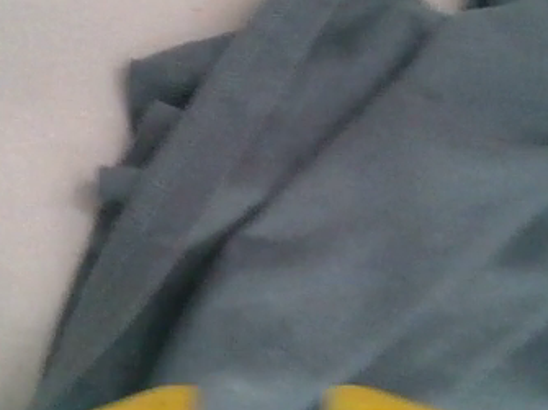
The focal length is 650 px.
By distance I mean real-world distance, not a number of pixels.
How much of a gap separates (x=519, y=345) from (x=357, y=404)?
0.19 metres

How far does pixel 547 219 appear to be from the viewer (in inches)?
10.19

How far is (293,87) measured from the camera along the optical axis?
22.8 centimetres

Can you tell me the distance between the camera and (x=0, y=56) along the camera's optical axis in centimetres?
21.1

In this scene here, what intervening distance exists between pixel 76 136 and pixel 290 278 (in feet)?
0.29

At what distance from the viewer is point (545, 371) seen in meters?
0.26

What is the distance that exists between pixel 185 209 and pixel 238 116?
0.04 metres

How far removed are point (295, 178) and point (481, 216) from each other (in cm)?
6.9

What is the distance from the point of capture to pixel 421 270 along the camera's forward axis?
0.23 m

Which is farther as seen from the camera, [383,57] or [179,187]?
[383,57]

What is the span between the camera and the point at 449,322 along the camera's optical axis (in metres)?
0.24

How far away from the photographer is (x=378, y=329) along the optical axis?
226 millimetres

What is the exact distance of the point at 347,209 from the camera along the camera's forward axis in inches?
8.68

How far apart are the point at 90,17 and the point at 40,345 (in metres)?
0.12

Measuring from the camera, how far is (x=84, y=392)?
203 millimetres

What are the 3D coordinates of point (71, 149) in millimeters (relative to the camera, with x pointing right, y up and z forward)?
(-70, 19, 218)

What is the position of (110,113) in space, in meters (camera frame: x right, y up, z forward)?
(-0.058, 0.033, 0.226)

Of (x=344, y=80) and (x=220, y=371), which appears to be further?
(x=344, y=80)

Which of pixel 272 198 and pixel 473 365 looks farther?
pixel 473 365

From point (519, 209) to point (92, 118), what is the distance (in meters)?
0.15

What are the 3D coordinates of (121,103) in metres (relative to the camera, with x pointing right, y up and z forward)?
(-0.055, 0.036, 0.228)
